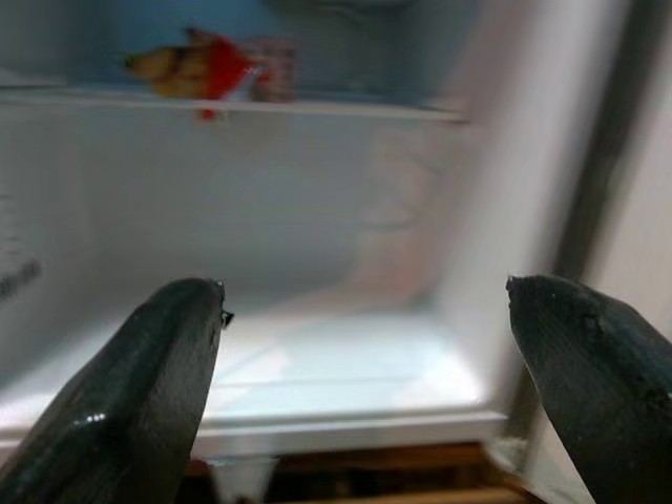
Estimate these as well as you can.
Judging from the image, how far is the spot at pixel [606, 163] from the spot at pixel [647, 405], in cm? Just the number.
16.7
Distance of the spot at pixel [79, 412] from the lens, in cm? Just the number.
5.6
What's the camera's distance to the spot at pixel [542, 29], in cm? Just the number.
22.5
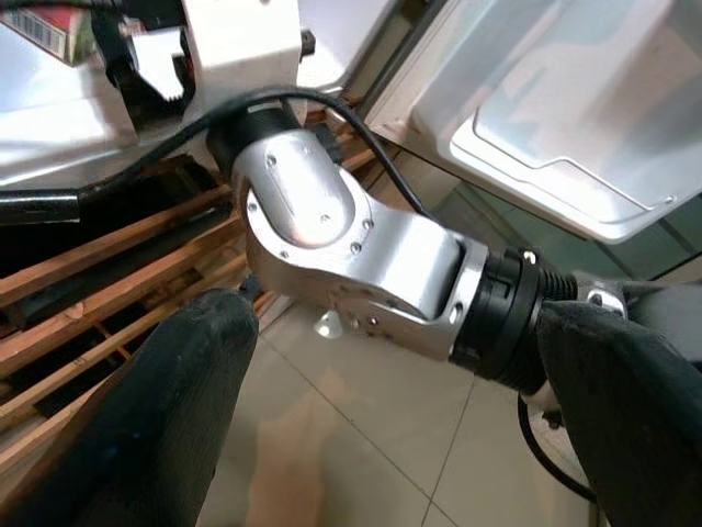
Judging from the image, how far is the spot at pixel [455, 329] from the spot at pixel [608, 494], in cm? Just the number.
10.3
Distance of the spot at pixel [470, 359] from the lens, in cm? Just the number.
18.9
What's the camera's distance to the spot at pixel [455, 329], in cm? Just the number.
17.7
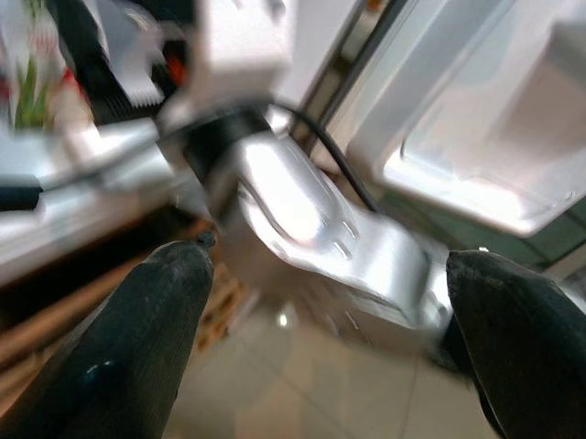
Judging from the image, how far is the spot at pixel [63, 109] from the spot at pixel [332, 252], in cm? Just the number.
22.4
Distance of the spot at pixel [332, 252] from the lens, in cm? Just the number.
15.0
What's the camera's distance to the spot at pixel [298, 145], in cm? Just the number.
16.9
